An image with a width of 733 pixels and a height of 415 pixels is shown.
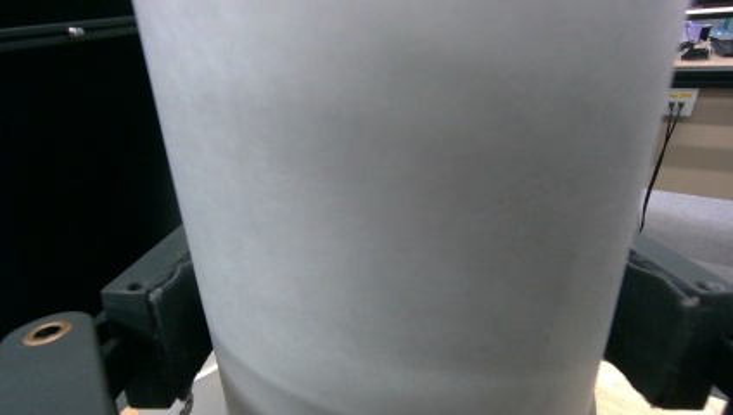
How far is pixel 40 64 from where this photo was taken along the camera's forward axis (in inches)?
29.78

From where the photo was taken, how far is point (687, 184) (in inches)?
48.53

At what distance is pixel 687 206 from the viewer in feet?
5.333

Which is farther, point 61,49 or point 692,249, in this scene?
point 692,249

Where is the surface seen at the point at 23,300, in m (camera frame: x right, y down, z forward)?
(-0.736, 0.200, 0.804)

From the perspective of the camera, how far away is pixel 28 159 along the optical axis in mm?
767

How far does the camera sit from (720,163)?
1.161 meters

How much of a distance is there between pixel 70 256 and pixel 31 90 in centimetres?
36.5

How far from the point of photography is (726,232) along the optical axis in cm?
152.2

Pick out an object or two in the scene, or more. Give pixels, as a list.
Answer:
- top cup [405, 199]

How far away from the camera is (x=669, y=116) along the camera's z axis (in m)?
1.162

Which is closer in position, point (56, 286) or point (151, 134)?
point (56, 286)

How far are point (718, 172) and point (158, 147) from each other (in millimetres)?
1671

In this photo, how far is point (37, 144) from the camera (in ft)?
2.543

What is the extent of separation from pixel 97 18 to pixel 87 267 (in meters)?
0.571

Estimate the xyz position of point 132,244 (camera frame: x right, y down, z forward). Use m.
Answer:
(-0.612, 0.099, 0.981)

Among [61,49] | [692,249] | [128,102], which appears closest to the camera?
[61,49]

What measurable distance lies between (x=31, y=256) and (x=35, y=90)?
1.144ft
